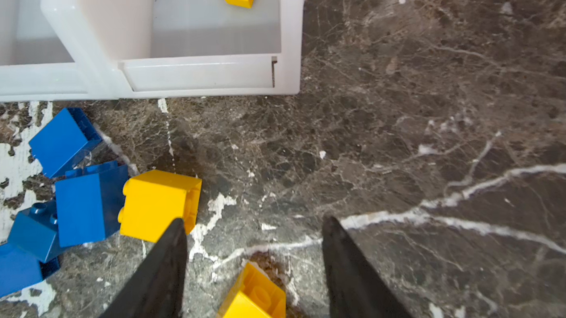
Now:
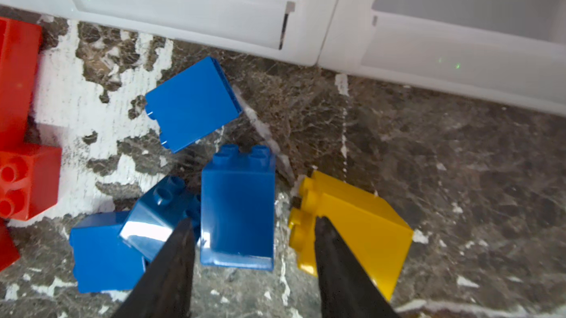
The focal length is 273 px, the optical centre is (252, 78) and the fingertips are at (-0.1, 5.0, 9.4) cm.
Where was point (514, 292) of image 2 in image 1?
[300, 226]
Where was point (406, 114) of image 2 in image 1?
[206, 116]
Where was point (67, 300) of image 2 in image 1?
out of view
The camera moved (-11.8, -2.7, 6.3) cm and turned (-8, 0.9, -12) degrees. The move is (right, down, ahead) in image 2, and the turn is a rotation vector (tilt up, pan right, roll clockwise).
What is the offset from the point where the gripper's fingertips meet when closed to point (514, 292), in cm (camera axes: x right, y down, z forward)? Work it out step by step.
In image 1: (300, 226)
Lens distortion: small
Corrected for the turn = (300, 226) rotated by (8, -0.9, 12) degrees = (267, 186)
Disparity in x = 267 - 514 = -247 px
Pixels from centre = 267 - 252 = 15 px
Depth = (focal length × move right - pixels from centre × move ahead) / disparity = (273 × (-11.8) - 15 × 6.3) / (-247) = (-3221.4 - 94.5) / (-247) = -3315.9 / (-247) = 13.4 cm
Right of the camera ≈ 12.9 cm
Down from the camera ≈ 9.9 cm
Offset = (right, down, depth) - fingertips = (12.9, 9.9, 13.4) - (-0.1, 5.0, 9.4) = (13.0, 4.9, 4.0) cm
If I closed now, would that point be between the fingertips? no
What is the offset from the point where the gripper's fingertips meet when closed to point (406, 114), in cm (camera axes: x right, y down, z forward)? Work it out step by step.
In image 1: (206, 116)
Lens distortion: small
Corrected for the turn = (206, 116) rotated by (8, -0.9, 12) degrees = (199, 67)
Disparity in x = 199 - 406 = -207 px
Pixels from centre = 199 - 252 = -53 px
Depth = (focal length × move right - pixels from centre × move ahead) / disparity = (273 × (-11.8) - (-53) × 6.3) / (-207) = (-3221.4 - (-333.9)) / (-207) = -2887.5 / (-207) = 13.9 cm
Right of the camera = (x - centre x) × depth / focal length = (406 - 252) × 13.9 / 273 = 7.8 cm
Down from the camera = (y - centre y) × depth / focal length = (114 - 78) × 13.9 / 273 = 1.8 cm
Offset = (right, down, depth) - fingertips = (7.8, 1.8, 13.9) - (-0.1, 5.0, 9.4) = (7.9, -3.2, 4.5) cm
If I closed now, would that point be between the fingertips? no
